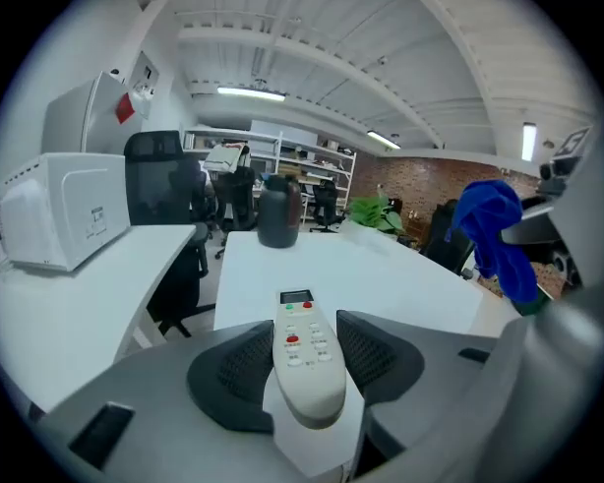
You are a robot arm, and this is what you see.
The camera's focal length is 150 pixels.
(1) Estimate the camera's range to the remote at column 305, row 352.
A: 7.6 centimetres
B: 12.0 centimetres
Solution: A
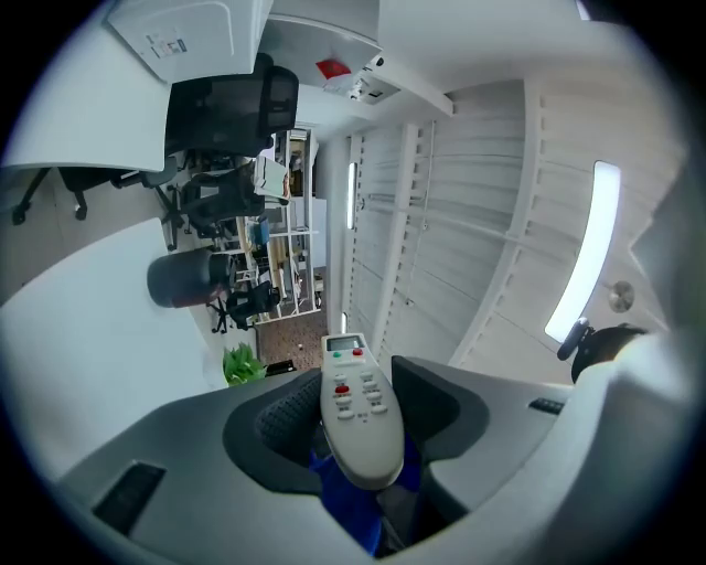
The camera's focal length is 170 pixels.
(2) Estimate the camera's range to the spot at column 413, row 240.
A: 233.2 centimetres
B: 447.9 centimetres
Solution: A
